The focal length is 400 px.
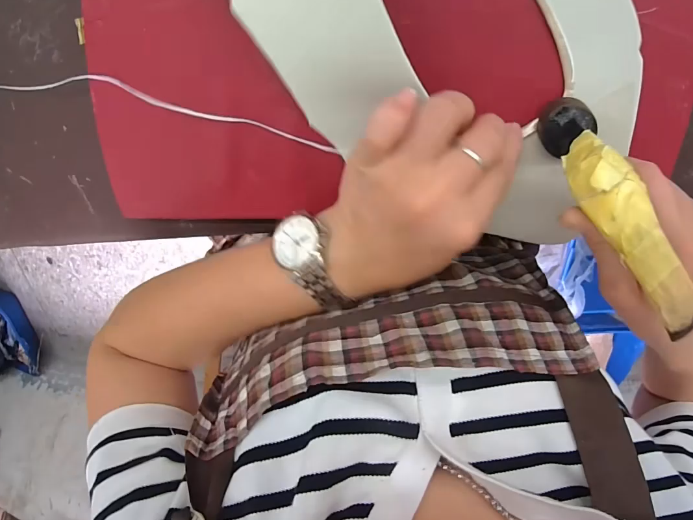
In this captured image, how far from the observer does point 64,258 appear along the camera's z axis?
119.9 centimetres

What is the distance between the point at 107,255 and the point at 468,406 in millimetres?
1334

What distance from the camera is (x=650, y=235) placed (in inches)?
4.84

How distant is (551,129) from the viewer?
19.2cm

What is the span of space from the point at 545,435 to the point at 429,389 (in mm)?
66

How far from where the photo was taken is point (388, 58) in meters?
0.17

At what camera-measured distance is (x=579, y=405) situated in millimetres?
175

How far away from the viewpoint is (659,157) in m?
0.20

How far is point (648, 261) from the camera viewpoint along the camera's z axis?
4.83 inches

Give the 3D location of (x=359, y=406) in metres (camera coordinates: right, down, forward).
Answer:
(0.005, 0.068, 0.178)

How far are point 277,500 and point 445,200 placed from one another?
15.7 centimetres

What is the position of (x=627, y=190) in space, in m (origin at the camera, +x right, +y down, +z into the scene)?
(0.113, -0.028, 0.131)

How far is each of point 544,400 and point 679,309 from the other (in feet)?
0.30

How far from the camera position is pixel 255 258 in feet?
0.83

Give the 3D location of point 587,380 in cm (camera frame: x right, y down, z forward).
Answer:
(13.0, 6.8, 18.4)

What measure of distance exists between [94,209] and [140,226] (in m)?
0.05

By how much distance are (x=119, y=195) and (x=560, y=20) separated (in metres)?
0.31

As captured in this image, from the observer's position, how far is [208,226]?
28.7 cm
